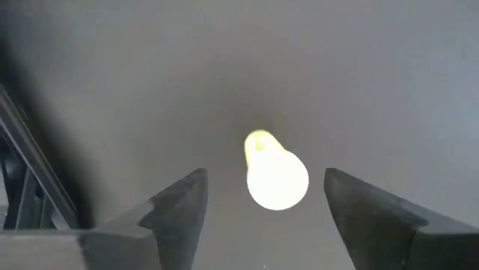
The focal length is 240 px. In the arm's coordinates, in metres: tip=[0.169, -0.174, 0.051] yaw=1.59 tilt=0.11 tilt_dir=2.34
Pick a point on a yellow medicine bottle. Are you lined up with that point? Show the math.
Yellow medicine bottle: at (275, 171)
Where the gripper would land: (262, 177)
Gap right in the image ~ 0.006 m
Gap up in the image ~ 0.003 m
Image right, in the arm's axes = (cos(yaw), sin(yaw)) = (cos(1.59), sin(1.59)) = (-0.019, 1.000)
Image up, in the arm's axes = (-sin(yaw), cos(yaw)) = (-1.000, -0.019)
Move = gap right * image right + gap up * image up = 0.006 * (-0.019, 1.000) + 0.003 * (-1.000, -0.019) = (-0.003, 0.006) m
Goal = tip + move = (0.169, -0.174) + (-0.003, 0.006) = (0.166, -0.168) m
Length of the move = sqrt((-0.003)**2 + 0.006**2) = 0.007 m
Lined up (within 0.02 m)? 0.007 < 0.02, so yes
